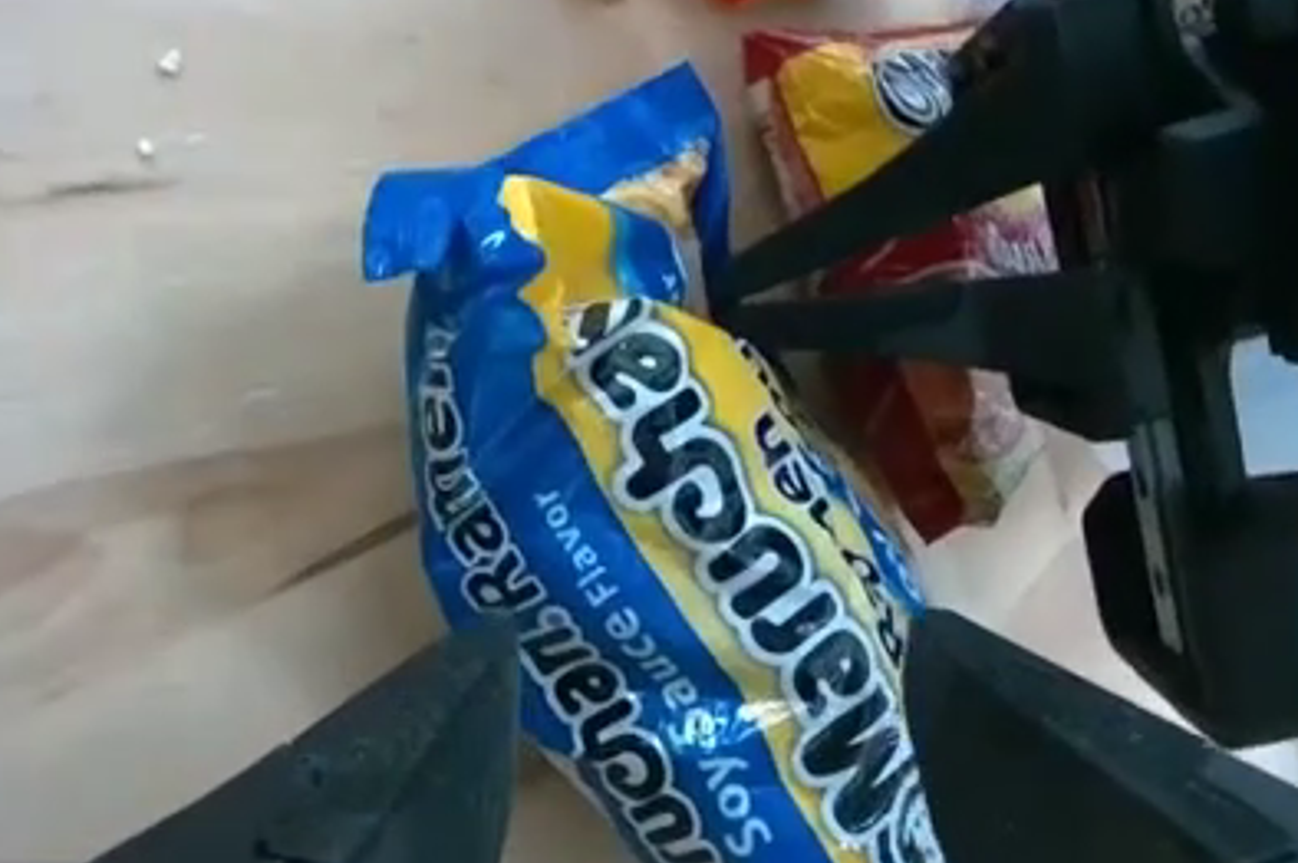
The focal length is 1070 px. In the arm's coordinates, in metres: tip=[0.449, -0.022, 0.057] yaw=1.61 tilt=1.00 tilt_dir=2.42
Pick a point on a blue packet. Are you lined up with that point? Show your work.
Blue packet: pixel (650, 522)
Going straight down, the gripper lands at: (549, 674)
Gap right in the image ≈ 0.007 m
Gap up in the image ≈ 0.018 m
Image right, in the arm's axes = (cos(yaw), sin(yaw)) = (cos(1.61), sin(1.61)) = (-0.039, 0.999)
Image up, in the arm's axes = (-sin(yaw), cos(yaw)) = (-0.999, -0.039)
Move = gap right × image right + gap up × image up = 0.007 × (-0.039, 0.999) + 0.018 × (-0.999, -0.039) = (-0.018, 0.006) m
New position = tip + move = (0.449, -0.022) + (-0.018, 0.006) = (0.431, -0.016) m
Distance to move = √((-0.018)² + 0.006²) = 0.019 m
Lined up (within 0.02 m)? 0.019 < 0.02, so yes
